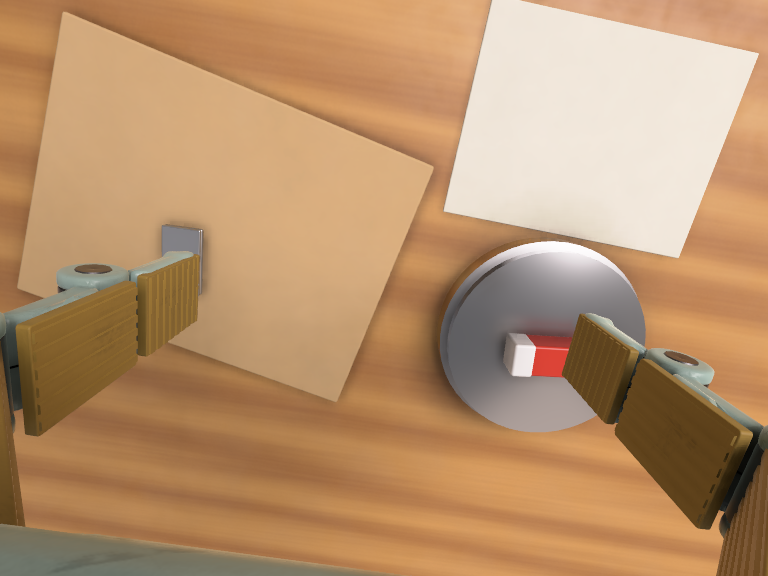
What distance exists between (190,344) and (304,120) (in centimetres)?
19.1

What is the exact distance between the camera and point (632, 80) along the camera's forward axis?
0.283 meters

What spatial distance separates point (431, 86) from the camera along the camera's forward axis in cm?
28.7

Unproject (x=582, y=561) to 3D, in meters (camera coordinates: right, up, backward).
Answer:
(0.186, -0.256, -0.396)

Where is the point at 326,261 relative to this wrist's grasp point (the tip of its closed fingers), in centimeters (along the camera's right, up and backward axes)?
(-4.4, 3.3, -11.3)

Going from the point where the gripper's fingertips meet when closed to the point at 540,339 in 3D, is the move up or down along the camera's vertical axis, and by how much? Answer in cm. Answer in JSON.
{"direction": "down", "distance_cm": 2.2}

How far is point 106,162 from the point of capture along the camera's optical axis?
295mm

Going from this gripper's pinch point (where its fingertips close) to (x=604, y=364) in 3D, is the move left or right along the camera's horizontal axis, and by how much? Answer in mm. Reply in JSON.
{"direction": "right", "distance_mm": 88}

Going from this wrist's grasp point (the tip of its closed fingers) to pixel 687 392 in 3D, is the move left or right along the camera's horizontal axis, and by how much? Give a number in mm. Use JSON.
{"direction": "right", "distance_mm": 91}

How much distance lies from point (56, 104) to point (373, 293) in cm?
25.1

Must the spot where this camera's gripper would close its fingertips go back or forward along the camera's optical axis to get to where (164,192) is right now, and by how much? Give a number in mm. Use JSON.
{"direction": "forward", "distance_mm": 101}

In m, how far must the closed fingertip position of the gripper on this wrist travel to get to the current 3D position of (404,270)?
0.126

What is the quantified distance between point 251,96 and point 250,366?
0.652 ft

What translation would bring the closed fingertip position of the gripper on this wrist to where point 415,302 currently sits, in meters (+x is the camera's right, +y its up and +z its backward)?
(0.023, 0.002, -0.129)

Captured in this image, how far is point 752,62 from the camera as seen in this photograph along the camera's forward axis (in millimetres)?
279

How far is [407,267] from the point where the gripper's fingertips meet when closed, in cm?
12.6

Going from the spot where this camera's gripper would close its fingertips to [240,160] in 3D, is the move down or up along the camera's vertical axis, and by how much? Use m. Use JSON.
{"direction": "up", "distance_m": 0.102}

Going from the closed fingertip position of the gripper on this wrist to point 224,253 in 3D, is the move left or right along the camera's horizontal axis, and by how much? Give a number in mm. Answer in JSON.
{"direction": "left", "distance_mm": 119}

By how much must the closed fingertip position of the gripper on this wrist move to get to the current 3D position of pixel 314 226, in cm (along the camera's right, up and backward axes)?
(-5.2, 5.8, -10.6)

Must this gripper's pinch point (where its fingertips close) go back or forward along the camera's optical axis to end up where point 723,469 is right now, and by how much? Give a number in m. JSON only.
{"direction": "back", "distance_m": 0.087}
